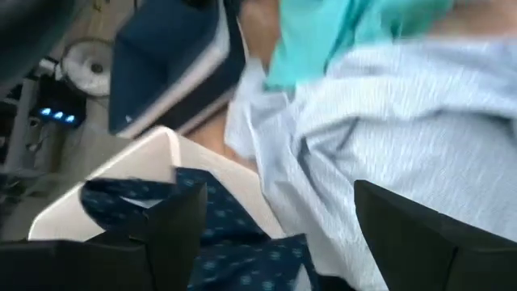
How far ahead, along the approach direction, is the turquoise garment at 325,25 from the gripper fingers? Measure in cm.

27.0

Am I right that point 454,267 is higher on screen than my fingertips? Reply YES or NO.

NO

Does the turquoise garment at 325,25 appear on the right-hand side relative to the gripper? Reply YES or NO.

YES

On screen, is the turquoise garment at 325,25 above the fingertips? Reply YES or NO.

YES

